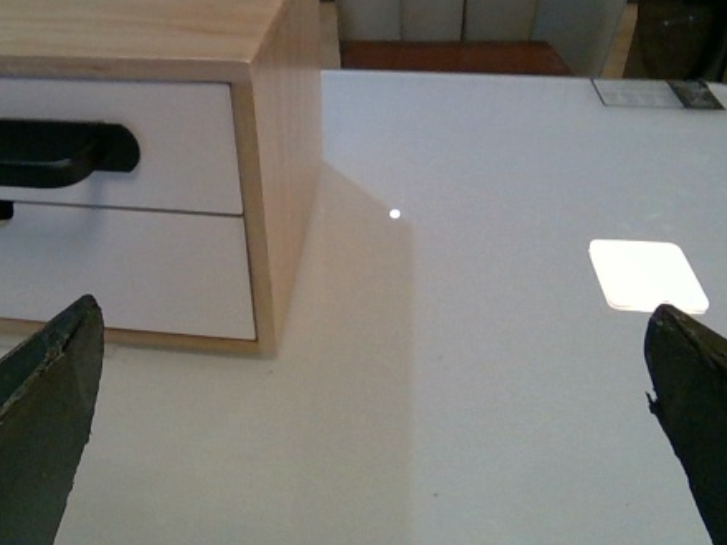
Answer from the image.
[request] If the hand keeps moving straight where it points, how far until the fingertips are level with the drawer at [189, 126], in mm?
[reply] 232mm
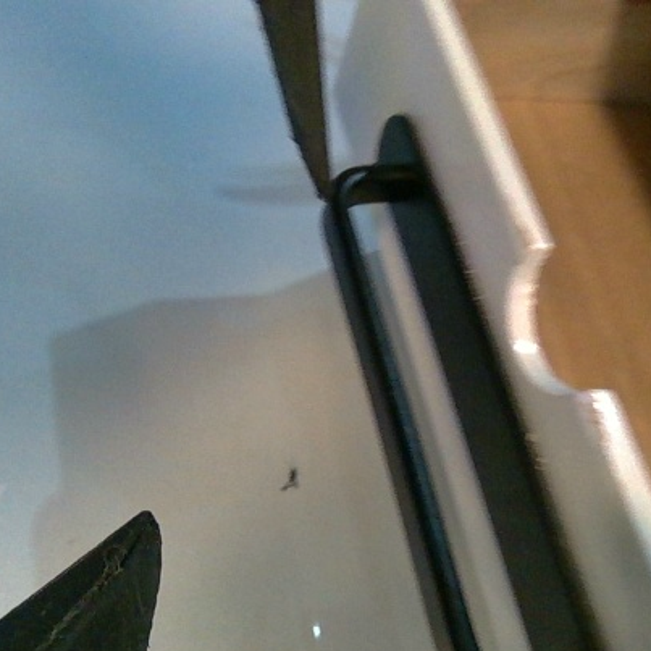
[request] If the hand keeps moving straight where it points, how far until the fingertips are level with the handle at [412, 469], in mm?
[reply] 60mm
